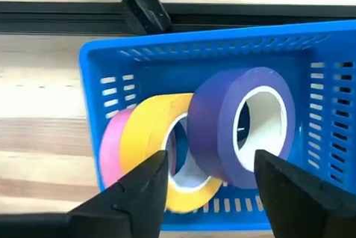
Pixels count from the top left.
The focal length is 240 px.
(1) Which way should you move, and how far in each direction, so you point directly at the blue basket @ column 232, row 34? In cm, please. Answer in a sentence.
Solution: The gripper is lined up with the blue basket @ column 232, row 34 once it moves 0.9 centimeters right and 5.2 centimeters up.
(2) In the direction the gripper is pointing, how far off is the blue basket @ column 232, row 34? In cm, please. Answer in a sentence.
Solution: Ignoring sideways offset, the blue basket @ column 232, row 34 is ahead of the fingertips along the gripper's axis by 2.7 centimeters.
